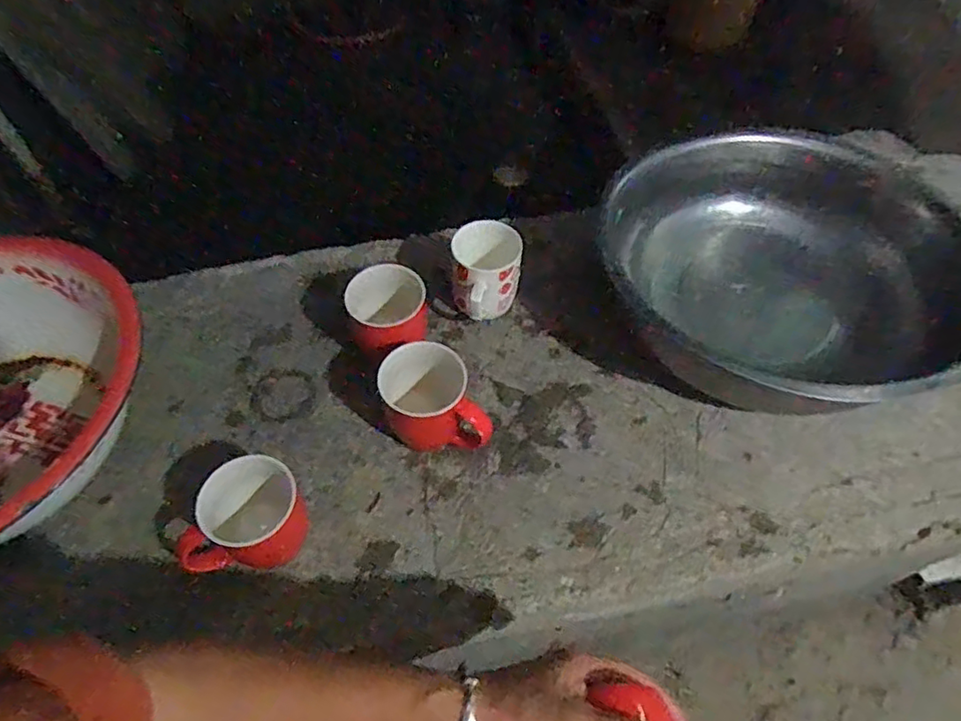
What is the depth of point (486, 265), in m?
0.621
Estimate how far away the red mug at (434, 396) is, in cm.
58.0
